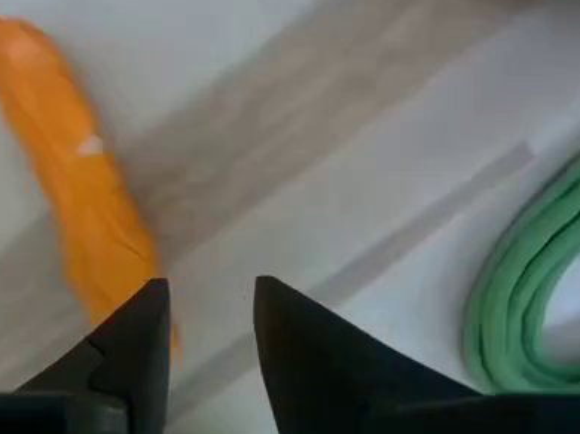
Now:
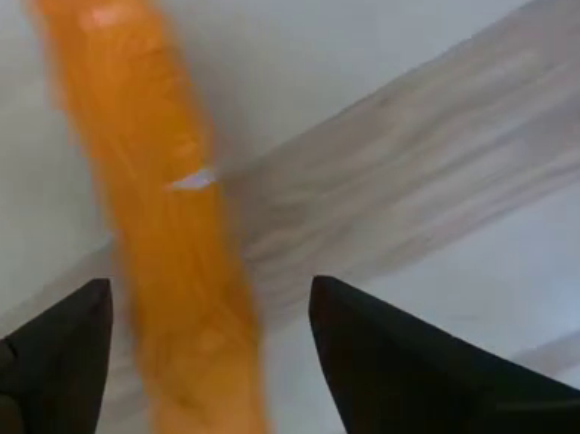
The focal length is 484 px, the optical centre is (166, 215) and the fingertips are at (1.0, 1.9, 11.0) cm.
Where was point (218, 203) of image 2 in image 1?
[110, 164]
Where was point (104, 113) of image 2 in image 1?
[26, 111]
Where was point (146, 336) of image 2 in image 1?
[74, 261]
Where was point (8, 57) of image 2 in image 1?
out of view
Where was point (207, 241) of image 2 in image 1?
[105, 189]
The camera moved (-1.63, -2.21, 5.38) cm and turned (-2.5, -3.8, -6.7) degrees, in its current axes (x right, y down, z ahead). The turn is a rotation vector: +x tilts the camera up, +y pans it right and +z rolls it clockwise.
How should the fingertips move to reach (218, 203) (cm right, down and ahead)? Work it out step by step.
Same point in image 1: (110, 164)
Lens distortion: small
Corrected for the turn = (110, 164) rotated by (2.5, 3.8, 6.7) degrees = (150, 139)
Shift in x = 150 - 218 = -68 px
Pixels from centre = 150 - 166 = -16 px
Depth = (focal length × move right - pixels from centre × move ahead) / shift = (484 × (-1.63) - (-16) × 5.38) / (-68) = (-788.92 - (-86.08)) / (-68) = -702.84 / (-68) = 10.3 cm
Right of the camera = (x - centre x) × depth / focal length = (218 - 166) × 10.3 / 484 = 1.1 cm
Down from the camera = (y - centre y) × depth / focal length = (203 - 215) × 10.3 / 484 = -0.3 cm
From the fingertips = (right, down, depth) - fingertips = (1.1, -0.3, 10.3) - (1.0, 1.9, 11.0) = (0.1, -2.2, -0.7) cm
Would closing now pinch that exact spot? no
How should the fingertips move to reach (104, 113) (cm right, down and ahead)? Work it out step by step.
Same point in image 1: (26, 111)
Lens distortion: small
Corrected for the turn = (26, 111) rotated by (2.5, 3.8, 6.7) degrees = (73, 77)
Shift in y = 77 - 113 = -36 px
Pixels from centre = 77 - 215 = -138 px
Depth = (focal length × move down - pixels from centre × move ahead) / shift = (484 × (-2.21) - (-138) × 5.38) / (-36) = (-1069.64 - (-742.44)) / (-36) = -327.2 / (-36) = 9.1 cm
Right of the camera = (x - centre x) × depth / focal length = (104 - 166) × 9.1 / 484 = -1.2 cm
Down from the camera = (y - centre y) × depth / focal length = (113 - 215) × 9.1 / 484 = -1.9 cm
From the fingertips = (right, down, depth) - fingertips = (-1.2, -1.9, 9.1) - (1.0, 1.9, 11.0) = (-2.2, -3.8, -1.9) cm
Would closing now pinch that exact spot? no
